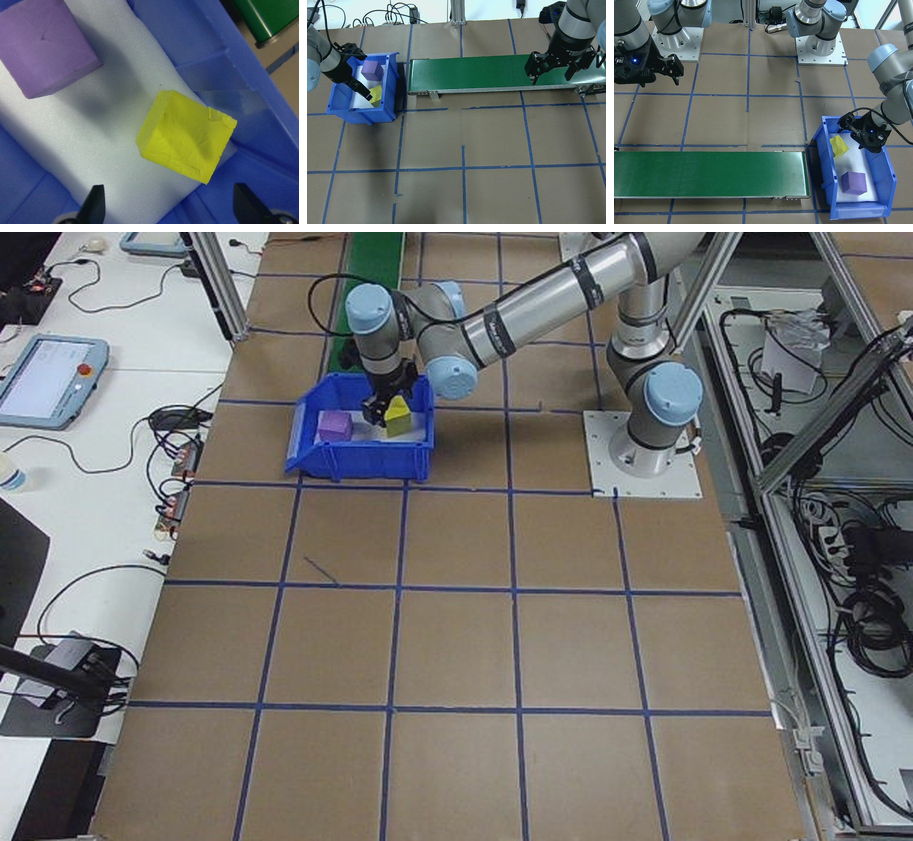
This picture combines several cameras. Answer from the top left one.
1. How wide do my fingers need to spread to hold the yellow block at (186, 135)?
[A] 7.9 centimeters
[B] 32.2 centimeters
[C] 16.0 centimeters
[A] 7.9 centimeters
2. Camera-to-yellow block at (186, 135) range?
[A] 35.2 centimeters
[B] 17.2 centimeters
[B] 17.2 centimeters
